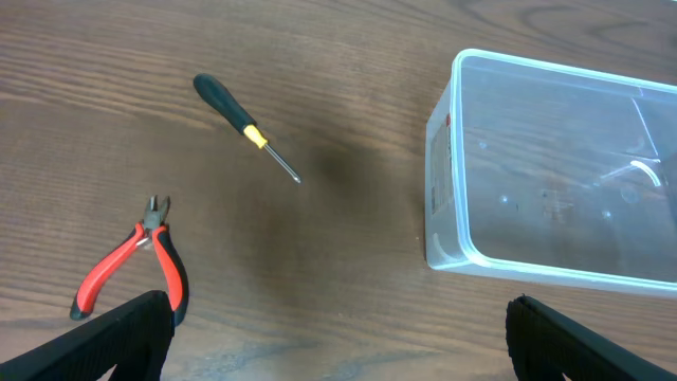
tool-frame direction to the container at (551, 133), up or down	Down.
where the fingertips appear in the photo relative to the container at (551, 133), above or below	Below.
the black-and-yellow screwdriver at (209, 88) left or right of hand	Left.
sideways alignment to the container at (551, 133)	24.2 centimeters to the right.
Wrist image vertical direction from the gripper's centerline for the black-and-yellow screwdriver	Up.
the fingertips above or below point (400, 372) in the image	Above.
